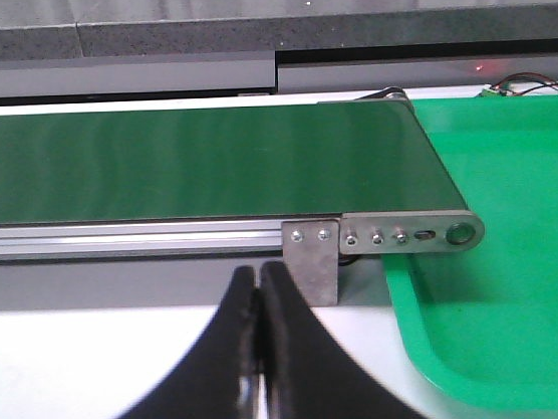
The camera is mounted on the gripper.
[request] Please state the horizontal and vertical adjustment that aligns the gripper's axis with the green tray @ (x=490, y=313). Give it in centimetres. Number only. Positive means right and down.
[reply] +13.8, +11.9
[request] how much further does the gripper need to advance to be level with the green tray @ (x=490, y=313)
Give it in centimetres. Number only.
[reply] 15.6
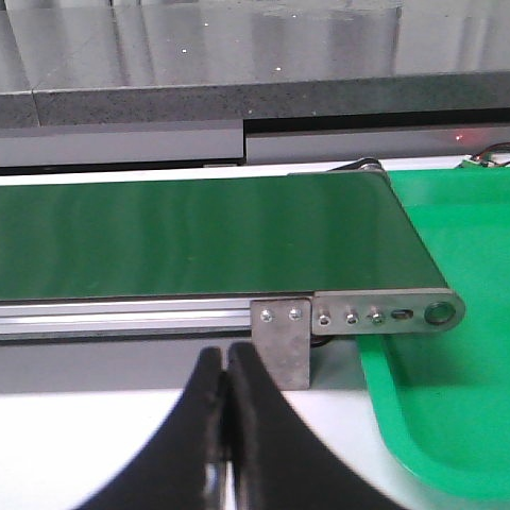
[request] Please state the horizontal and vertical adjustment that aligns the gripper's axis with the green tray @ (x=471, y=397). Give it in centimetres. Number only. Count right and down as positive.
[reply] +13.8, +11.9
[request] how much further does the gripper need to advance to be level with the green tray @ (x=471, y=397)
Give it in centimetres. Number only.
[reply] 15.5
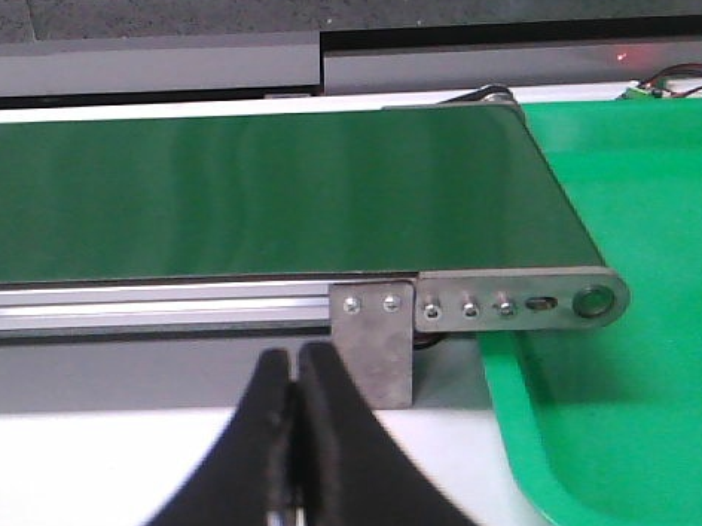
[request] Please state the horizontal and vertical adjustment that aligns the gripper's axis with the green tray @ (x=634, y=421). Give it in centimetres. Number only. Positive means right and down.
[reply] +13.6, +11.9
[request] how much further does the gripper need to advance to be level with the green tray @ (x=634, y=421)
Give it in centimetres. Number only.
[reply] 15.5
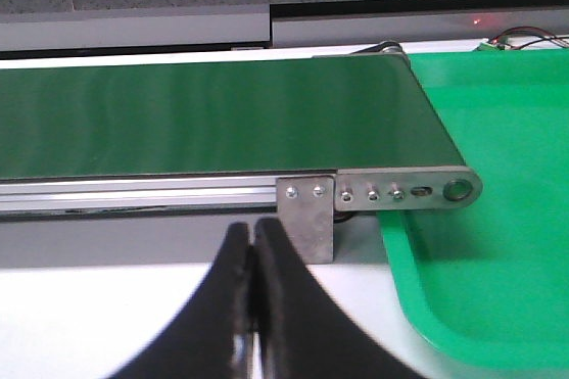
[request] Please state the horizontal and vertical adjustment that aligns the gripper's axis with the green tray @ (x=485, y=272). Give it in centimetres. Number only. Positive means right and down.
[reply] +13.6, +11.9
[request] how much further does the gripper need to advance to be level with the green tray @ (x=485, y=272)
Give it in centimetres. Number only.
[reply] 15.5
